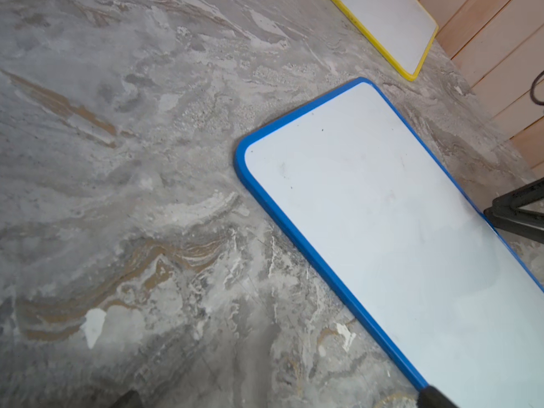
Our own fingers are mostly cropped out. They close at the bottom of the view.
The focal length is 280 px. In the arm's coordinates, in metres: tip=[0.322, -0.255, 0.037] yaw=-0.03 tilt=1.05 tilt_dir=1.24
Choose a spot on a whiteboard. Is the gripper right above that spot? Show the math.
Whiteboard: pixel (338, 168)
Going straight down, the gripper lands at: (249, 401)
Error right in the picture ≈ 0.063 m
Error up in the picture ≈ 0.143 m
Picture right, in the arm's axes = (cos(yaw), sin(yaw)) = (cos(-0.03), sin(-0.03)) = (1.000, -0.030)
Picture up, in the arm's axes = (-sin(yaw), cos(yaw)) = (0.030, 1.000)
Move = error right × picture right + error up × picture up = 0.063 × (1.000, -0.030) + 0.143 × (0.030, 1.000) = (0.067, 0.141) m
Target = tip + move = (0.322, -0.255) + (0.067, 0.141) = (0.389, -0.114) m
Distance to move = √(0.067² + 0.141²) = 0.156 m
Lined up (within 0.02 m)? 0.156 ≥ 0.02, so no
